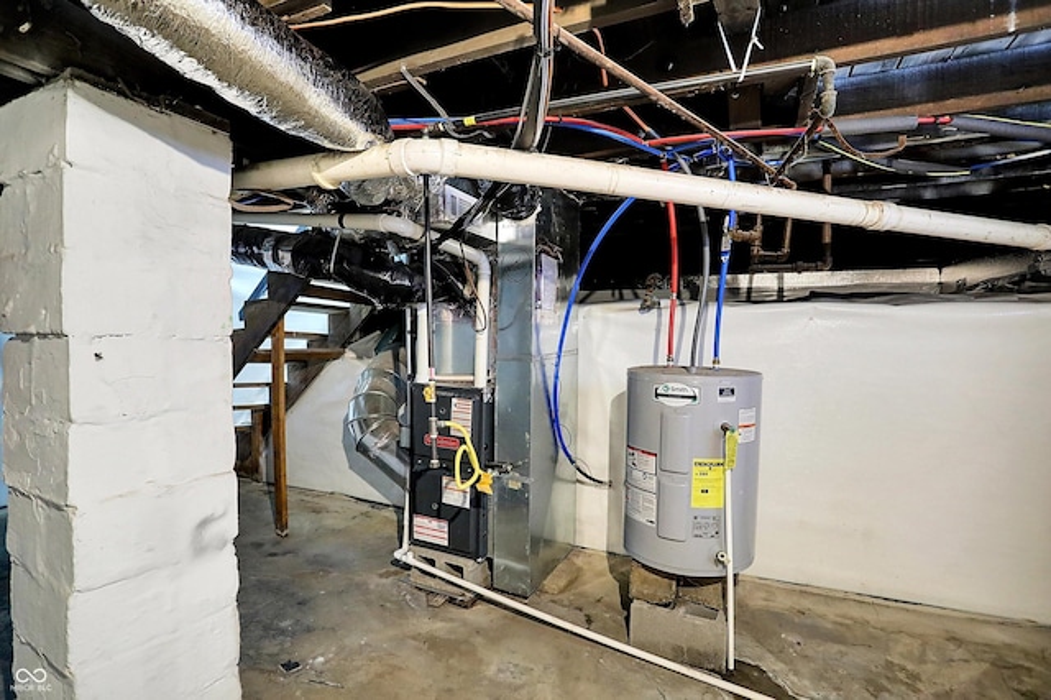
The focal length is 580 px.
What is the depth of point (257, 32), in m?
1.169
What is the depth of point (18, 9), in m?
1.143
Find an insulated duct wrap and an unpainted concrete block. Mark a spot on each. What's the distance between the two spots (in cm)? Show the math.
Insulated duct wrap: at (330, 262), depth: about 237.8 cm
Unpainted concrete block: at (679, 635), depth: about 209.3 cm
Difference across the image: about 195.3 cm
Depth difference = 237.8 - 209.3 = 28.5 cm
Distance = sqrt(difference across the image^2 + depth difference^2) = sqrt(195.3^2 + 28.5^2) = 197.4 cm
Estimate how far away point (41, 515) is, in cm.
132.7
